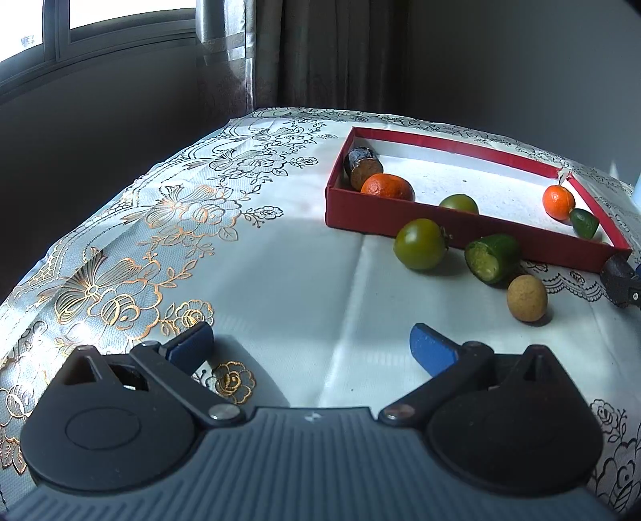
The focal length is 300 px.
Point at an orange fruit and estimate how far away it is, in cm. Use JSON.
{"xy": [383, 185], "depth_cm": 21.1}
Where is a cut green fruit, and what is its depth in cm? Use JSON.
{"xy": [492, 257], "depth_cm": 16.8}
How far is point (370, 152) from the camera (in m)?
0.271
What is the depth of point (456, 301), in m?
0.170
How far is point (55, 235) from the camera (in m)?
0.500
